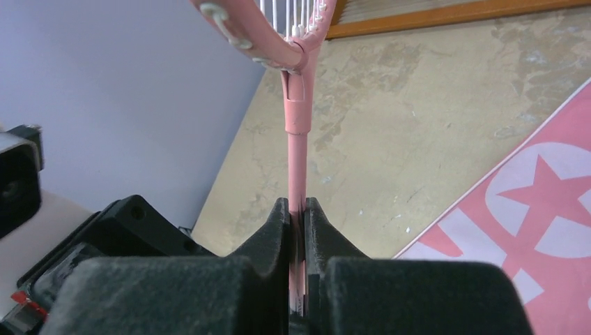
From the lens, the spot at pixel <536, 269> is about 24 cm away.
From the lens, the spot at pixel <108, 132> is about 59 cm away.
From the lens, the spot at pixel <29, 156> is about 13 cm away.
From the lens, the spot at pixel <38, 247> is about 13 cm away.
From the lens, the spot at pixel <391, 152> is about 41 cm away.
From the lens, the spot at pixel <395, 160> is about 40 cm away.
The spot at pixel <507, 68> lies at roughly 34 cm from the camera.
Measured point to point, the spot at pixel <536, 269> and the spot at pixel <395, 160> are 20 cm apart.
